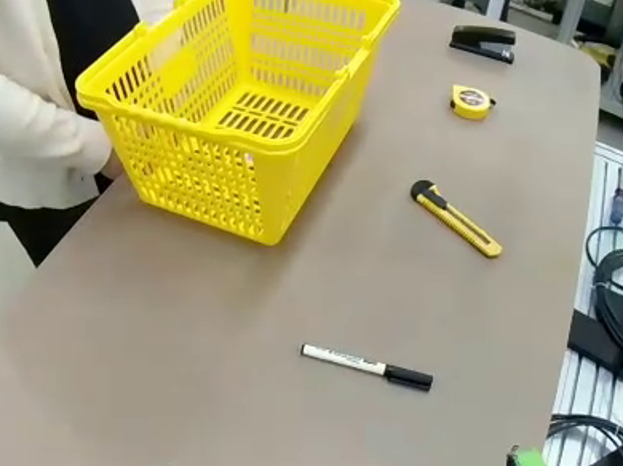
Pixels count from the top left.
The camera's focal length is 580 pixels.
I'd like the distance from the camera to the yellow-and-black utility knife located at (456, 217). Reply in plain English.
Estimated at 0.705 meters.

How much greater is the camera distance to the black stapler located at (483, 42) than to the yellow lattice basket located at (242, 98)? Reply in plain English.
Something like 0.136 meters.

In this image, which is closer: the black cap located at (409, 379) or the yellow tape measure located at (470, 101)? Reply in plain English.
The black cap is the nearer one.

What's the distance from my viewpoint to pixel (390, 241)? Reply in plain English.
Approximately 0.685 meters.

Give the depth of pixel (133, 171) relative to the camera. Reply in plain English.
Close to 0.646 meters.

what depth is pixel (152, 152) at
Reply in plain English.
0.597 meters from the camera.

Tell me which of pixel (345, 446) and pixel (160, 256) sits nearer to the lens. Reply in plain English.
That would be pixel (345, 446).

